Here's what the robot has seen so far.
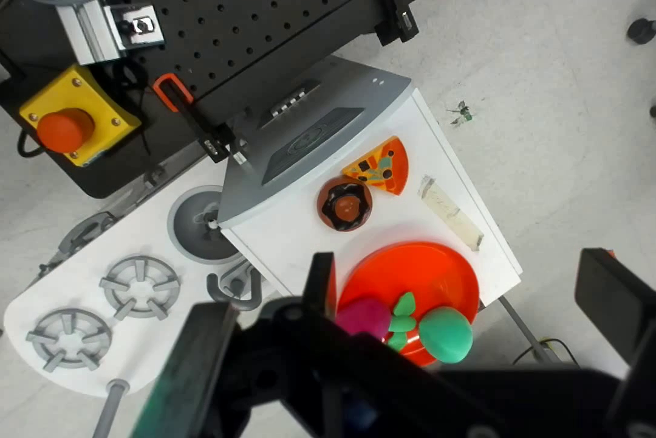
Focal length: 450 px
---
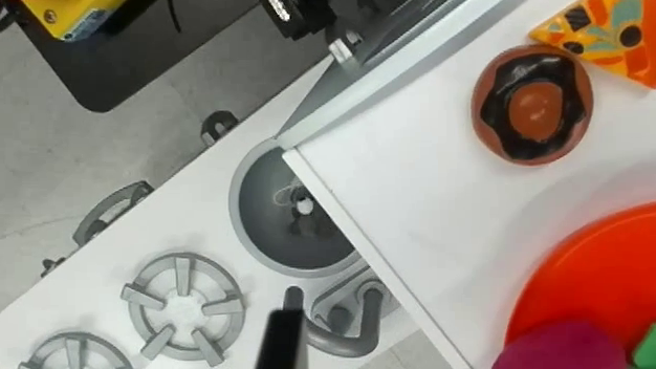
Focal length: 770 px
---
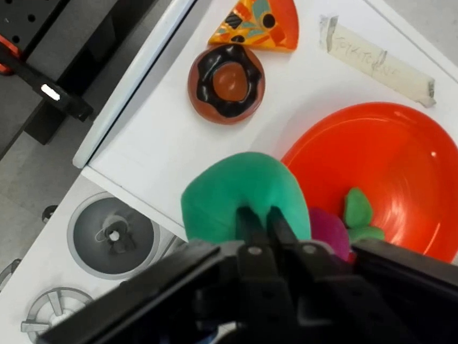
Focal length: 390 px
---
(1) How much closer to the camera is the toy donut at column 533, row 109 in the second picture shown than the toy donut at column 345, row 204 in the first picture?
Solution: 9.2 cm
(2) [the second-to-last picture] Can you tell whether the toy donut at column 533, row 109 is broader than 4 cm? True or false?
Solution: True
